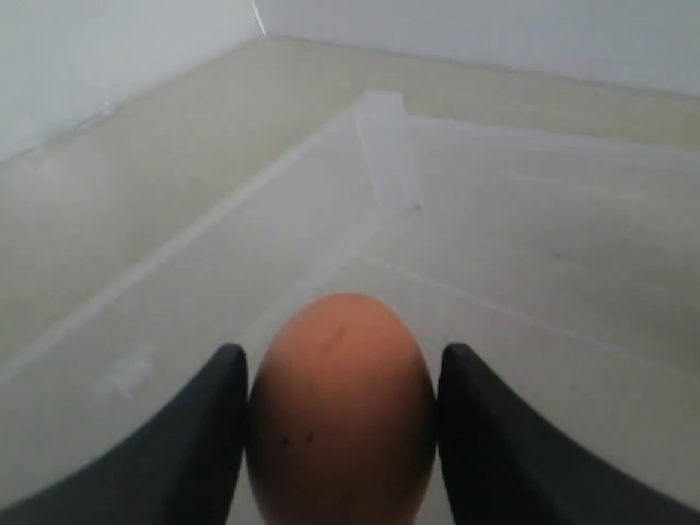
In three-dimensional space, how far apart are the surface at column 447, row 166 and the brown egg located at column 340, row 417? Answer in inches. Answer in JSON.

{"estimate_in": 9.7}

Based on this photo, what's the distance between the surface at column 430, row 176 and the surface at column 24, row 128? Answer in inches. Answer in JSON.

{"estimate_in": 20.3}

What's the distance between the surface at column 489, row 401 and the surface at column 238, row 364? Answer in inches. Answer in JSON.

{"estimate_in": 1.9}

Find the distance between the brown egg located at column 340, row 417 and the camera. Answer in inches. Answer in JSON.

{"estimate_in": 3.8}

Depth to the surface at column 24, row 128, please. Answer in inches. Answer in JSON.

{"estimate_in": 24.1}

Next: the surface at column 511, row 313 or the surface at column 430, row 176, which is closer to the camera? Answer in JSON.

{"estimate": "surface at column 511, row 313"}

